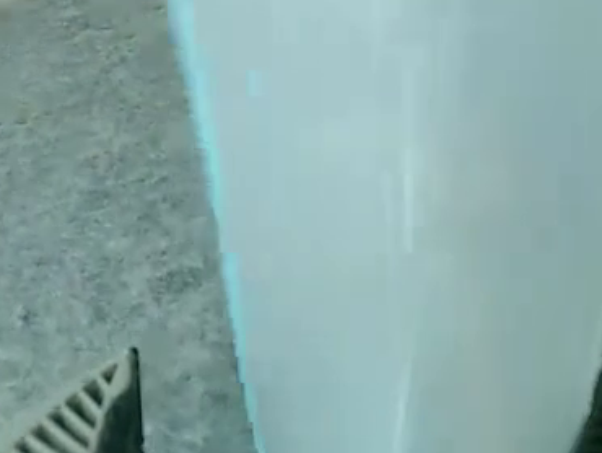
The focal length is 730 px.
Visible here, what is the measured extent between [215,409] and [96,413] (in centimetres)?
14.5

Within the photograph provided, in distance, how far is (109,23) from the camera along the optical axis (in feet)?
1.226

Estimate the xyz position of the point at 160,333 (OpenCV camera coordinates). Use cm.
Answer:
(-5.1, 3.9, 26.3)

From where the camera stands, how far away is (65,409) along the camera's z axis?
10.4 cm

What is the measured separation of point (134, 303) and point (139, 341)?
0.017m

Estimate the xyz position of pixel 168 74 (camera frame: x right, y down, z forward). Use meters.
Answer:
(-0.063, -0.072, 0.348)

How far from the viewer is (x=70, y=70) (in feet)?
1.161

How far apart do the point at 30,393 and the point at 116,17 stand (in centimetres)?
20.9

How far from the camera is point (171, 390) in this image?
24.9cm

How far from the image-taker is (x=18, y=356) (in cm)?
26.0

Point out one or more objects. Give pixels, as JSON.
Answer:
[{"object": "pouch wall", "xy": [431, 188]}]

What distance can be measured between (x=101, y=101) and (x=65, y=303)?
110 millimetres

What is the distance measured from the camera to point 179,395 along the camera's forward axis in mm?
248

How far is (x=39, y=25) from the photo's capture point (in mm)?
379

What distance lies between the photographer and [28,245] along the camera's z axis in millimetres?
292
